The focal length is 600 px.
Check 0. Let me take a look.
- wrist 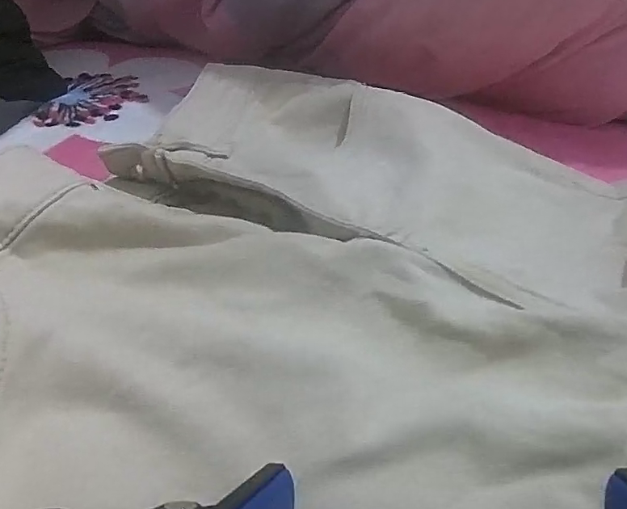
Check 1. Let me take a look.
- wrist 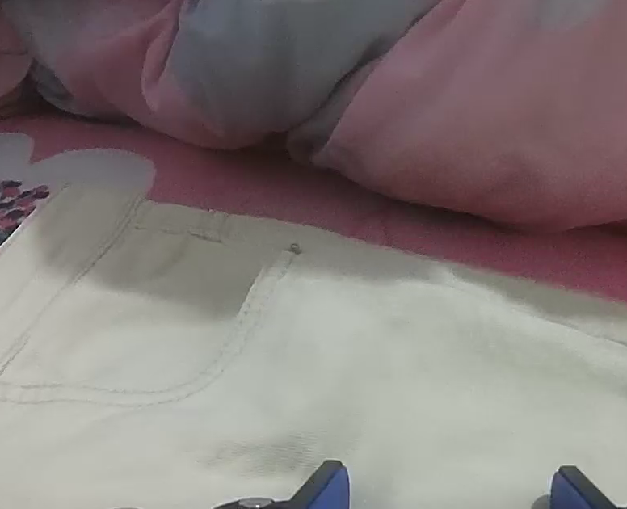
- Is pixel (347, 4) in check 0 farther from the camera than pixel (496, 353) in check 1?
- Yes
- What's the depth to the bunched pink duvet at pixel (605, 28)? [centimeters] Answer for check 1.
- Roughly 17.6 centimetres
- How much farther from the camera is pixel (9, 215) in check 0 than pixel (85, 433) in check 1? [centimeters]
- 4.9 centimetres
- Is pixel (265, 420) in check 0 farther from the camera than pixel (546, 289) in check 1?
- No
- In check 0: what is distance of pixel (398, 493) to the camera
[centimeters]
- Roughly 14.9 centimetres
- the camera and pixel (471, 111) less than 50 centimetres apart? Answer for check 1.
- Yes
